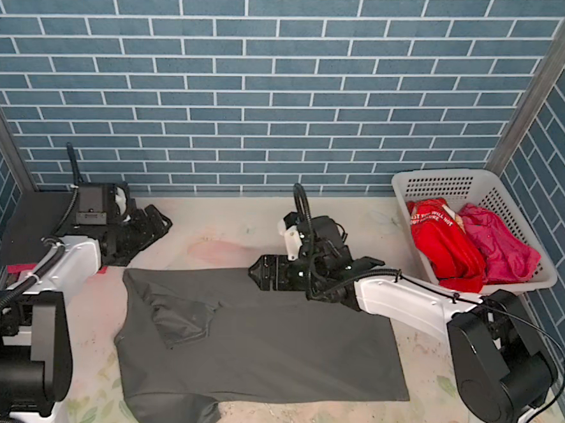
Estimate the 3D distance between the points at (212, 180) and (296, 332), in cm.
48.4
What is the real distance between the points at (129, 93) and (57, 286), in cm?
60.3
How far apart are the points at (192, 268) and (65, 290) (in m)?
0.523
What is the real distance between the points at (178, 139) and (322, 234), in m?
0.542
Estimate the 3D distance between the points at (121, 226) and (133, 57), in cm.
37.9
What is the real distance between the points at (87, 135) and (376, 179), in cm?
74.0
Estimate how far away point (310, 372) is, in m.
0.926
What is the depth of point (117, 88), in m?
1.029
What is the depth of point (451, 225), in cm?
98.9
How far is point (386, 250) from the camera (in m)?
1.144
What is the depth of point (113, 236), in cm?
77.7
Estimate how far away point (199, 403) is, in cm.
87.0
